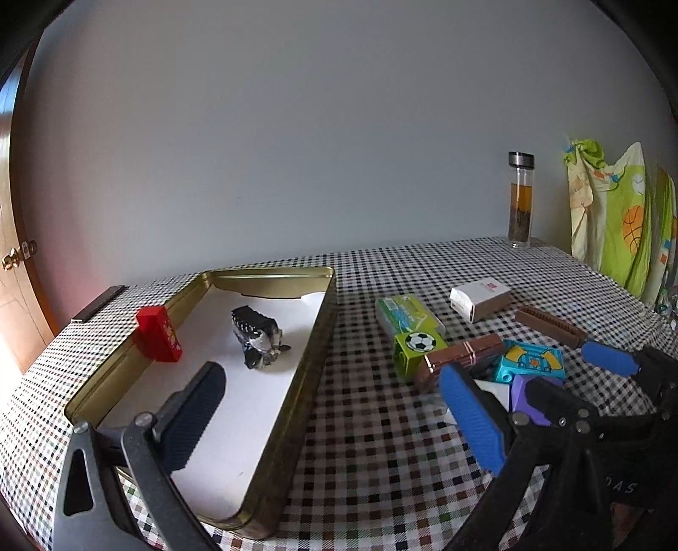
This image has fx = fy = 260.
How far off is pixel column 113, row 270 from whoever took this picture (cm)?
=> 49.8cm
Which of pixel column 323, row 379 or pixel column 546, row 201 is the shorter distance from the camera?
=> Pixel column 323, row 379
Find the distance between pixel column 382, row 198 and the camera. Give it in cm.
=> 47.8cm
Answer this for the image: pixel column 202, row 214 closer to the camera than pixel column 329, row 99? (yes/no)
=> No
i need the depth for pixel column 215, row 169
Give it in cm.
=> 43.1cm
how far between pixel column 202, row 214 and pixel column 382, row 198
Give it in cm.
=> 36.2cm
